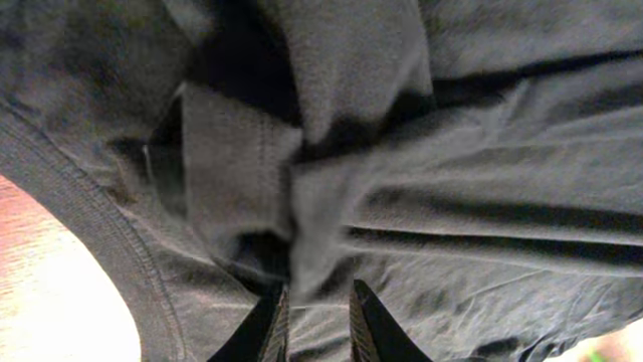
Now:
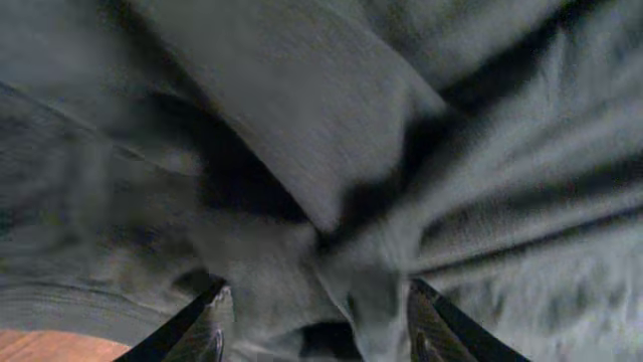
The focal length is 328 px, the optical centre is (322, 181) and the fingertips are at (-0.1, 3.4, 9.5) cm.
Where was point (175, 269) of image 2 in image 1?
[120, 128]
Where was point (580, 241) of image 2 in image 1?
[460, 255]
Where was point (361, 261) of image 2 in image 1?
[333, 182]
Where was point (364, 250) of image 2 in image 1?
[339, 174]
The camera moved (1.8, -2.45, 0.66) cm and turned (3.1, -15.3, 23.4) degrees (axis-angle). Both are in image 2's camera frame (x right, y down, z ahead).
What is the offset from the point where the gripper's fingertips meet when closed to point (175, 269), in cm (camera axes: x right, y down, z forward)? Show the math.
Match in image 1: (120, 128)
Lens distortion: small
With the camera's turn undone = (120, 128) rotated by (-3.1, 15.3, -23.4) degrees = (224, 209)
Disparity in y = 209 - 269 = -60 px
Pixels from centre = 209 - 181 = 28 px
Depth = (focal length * move down - pixels from centre * move ahead) / disparity = (328 * (-2.45) - 28 * 0.66) / (-60) = (-803.6 - 18.48) / (-60) = -822.08 / (-60) = 13.7 cm
Right of the camera = (x - centre x) * depth / focal length = (175 - 322) * 13.7 / 328 = -6.1 cm
Down from the camera = (y - centre y) * depth / focal length = (269 - 181) * 13.7 / 328 = 3.7 cm
From the fingertips = (right, down, depth) - fingertips = (-6.1, 3.7, 13.7) - (-0.1, 3.4, 9.5) = (-6.0, 0.3, 4.2) cm
Would the fingertips close on that exact spot? no
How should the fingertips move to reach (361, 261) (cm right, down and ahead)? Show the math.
Match in image 1: (333, 182)
Lens distortion: small
With the camera's turn undone = (333, 182) rotated by (-3.1, 15.3, -23.4) degrees = (424, 177)
Disparity in y = 177 - 261 = -84 px
Pixels from centre = 177 - 181 = -4 px
Depth = (focal length * move down - pixels from centre * move ahead) / disparity = (328 * (-2.45) - (-4) * 0.66) / (-84) = (-803.6 - (-2.64)) / (-84) = -800.96 / (-84) = 9.5 cm
Right of the camera = (x - centre x) * depth / focal length = (361 - 322) * 9.5 / 328 = 1.1 cm
Down from the camera = (y - centre y) * depth / focal length = (261 - 181) * 9.5 / 328 = 2.3 cm
From the fingertips = (right, down, depth) - fingertips = (1.1, 2.3, 9.5) - (-0.1, 3.4, 9.5) = (1.2, -1.1, 0.0) cm
Would the fingertips close on that exact spot? yes
